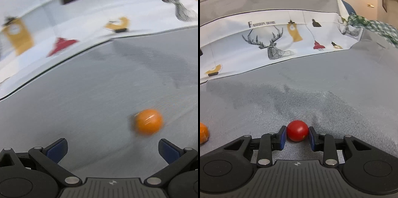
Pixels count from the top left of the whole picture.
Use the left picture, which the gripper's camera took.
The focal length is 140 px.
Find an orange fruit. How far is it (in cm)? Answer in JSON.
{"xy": [148, 122], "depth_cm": 18.5}
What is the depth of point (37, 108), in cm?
22.3
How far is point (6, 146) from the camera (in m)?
0.195
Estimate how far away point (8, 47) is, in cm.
26.5
